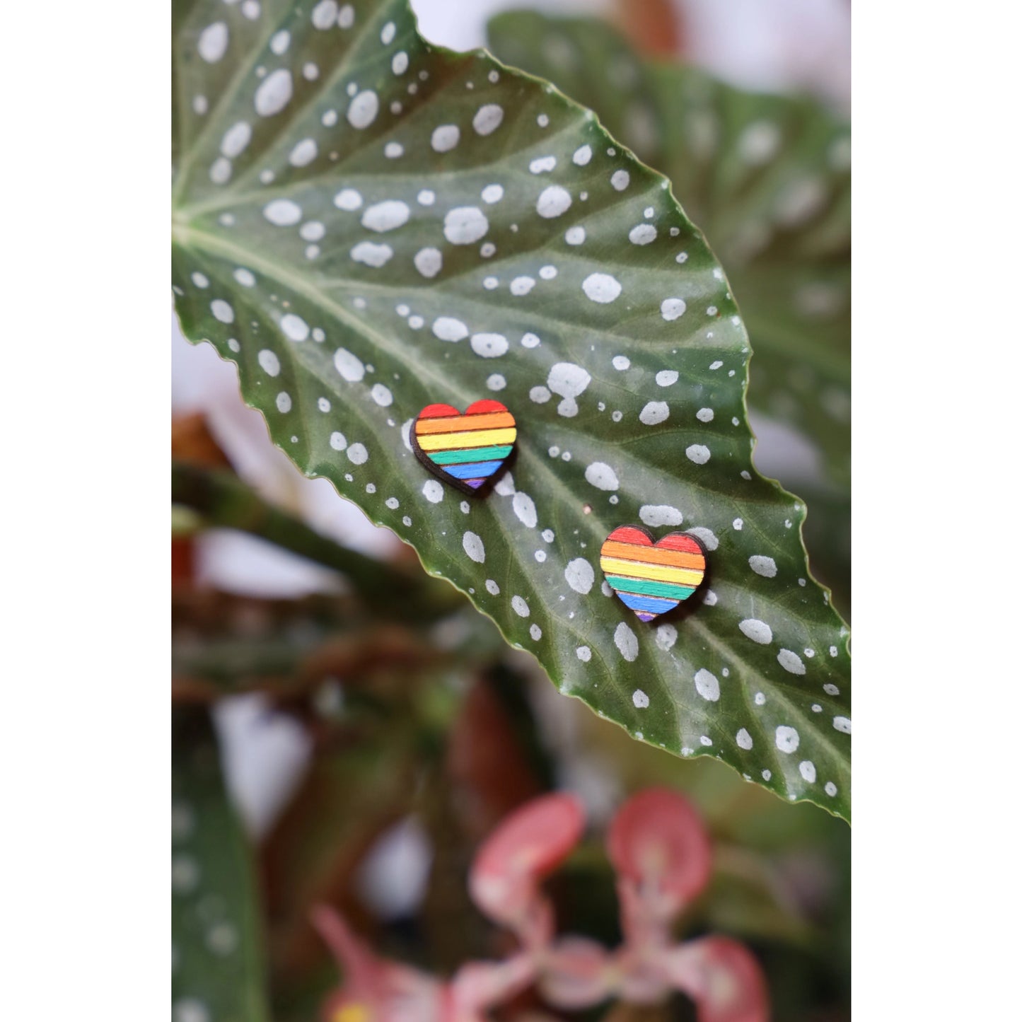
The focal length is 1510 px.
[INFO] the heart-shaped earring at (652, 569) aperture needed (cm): 1.2
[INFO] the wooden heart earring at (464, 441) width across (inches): 0.5
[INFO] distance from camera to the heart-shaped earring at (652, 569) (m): 0.168
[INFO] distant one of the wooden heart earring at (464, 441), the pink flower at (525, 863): pink flower
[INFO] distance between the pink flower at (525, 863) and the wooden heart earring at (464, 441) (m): 0.062
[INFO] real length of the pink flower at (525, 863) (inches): 0.8
